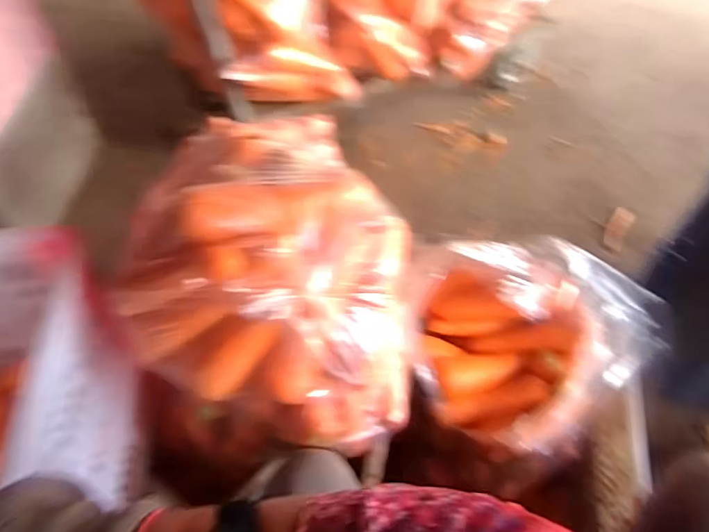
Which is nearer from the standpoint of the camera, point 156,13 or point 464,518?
point 464,518

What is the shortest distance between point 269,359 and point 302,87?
868mm

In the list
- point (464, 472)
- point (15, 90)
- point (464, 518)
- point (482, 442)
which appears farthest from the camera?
point (15, 90)

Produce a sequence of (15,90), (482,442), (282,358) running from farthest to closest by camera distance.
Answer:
(15,90), (482,442), (282,358)

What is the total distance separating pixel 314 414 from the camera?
55.1 cm

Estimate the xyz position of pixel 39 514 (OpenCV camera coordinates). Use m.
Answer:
(-0.166, 0.131, 0.273)

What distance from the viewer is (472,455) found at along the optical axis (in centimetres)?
82.3

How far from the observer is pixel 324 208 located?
481mm

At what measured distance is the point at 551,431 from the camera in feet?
2.375

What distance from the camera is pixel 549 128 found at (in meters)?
1.574

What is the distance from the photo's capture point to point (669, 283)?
3.751 ft

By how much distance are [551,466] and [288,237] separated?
23.93 inches

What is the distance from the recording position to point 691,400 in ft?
3.631

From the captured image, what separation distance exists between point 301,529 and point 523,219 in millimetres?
1195

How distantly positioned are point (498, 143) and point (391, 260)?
3.553ft

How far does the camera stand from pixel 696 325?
1.075 metres

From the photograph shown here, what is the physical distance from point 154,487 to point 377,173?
1.012 m

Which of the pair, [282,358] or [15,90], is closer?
[282,358]

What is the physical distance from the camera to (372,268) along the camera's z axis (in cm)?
53.0

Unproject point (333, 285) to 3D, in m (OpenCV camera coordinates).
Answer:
(-0.020, 0.019, 0.501)

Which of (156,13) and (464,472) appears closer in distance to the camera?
(464,472)

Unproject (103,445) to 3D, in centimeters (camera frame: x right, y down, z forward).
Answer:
(-26.7, 19.1, 55.0)

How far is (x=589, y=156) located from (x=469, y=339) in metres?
0.960
